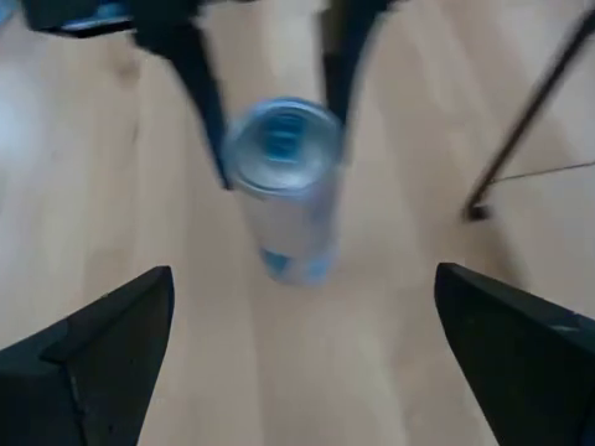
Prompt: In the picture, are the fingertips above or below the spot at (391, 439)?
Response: above

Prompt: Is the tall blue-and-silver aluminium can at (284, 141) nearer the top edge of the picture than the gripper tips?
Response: yes

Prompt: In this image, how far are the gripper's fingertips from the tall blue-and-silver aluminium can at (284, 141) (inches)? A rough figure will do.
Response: 3 in

